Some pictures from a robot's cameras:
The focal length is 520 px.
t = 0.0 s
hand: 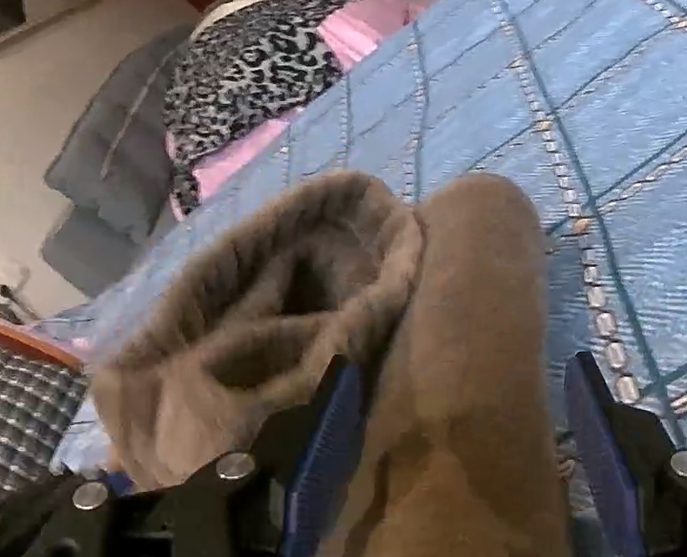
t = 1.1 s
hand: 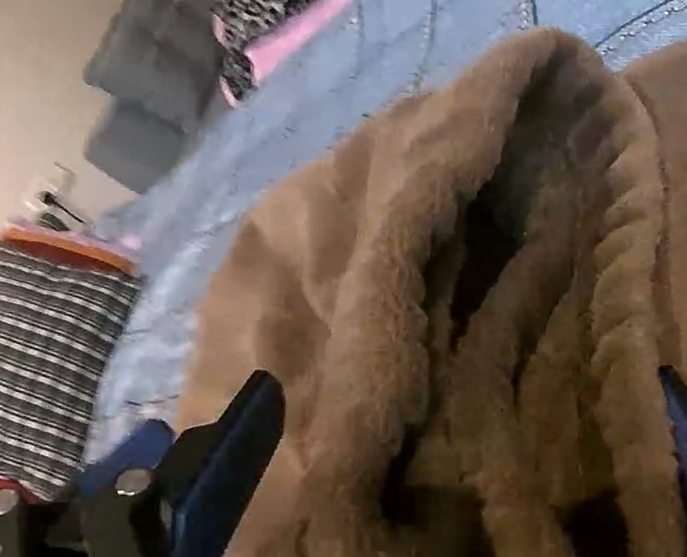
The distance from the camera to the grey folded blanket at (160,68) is 148 centimetres.
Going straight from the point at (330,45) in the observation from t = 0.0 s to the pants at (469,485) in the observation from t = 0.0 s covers 115 centimetres.
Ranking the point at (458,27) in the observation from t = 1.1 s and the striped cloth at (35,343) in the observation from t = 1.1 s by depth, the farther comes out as the striped cloth at (35,343) in the observation from t = 1.1 s.
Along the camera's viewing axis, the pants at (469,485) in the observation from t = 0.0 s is 13 centimetres out.
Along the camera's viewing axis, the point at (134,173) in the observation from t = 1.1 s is 153 centimetres out.
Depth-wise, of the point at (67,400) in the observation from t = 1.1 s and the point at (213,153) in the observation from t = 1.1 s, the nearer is the point at (67,400) in the observation from t = 1.1 s.
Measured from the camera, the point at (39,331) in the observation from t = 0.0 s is 115 centimetres away.
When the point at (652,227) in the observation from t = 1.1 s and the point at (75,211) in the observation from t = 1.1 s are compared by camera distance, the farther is the point at (75,211) in the observation from t = 1.1 s.
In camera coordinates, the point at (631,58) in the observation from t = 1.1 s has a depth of 23 centimetres.
